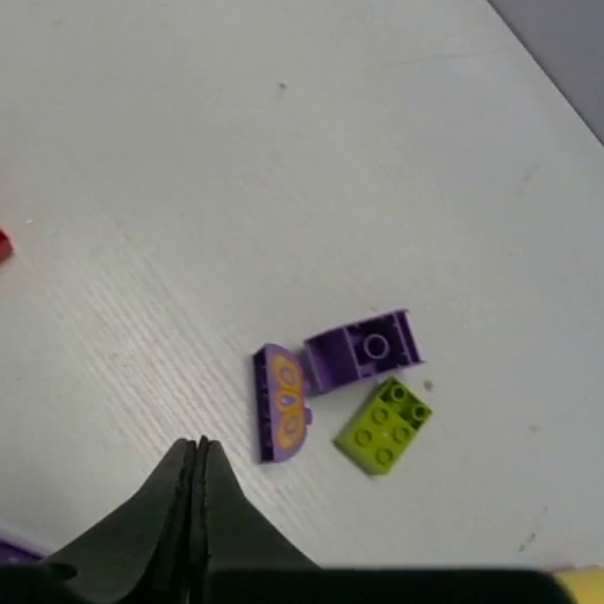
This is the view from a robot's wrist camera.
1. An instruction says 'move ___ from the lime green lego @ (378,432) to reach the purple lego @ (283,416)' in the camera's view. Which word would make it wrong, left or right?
Right
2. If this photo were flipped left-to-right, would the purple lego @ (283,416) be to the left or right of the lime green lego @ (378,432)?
Right
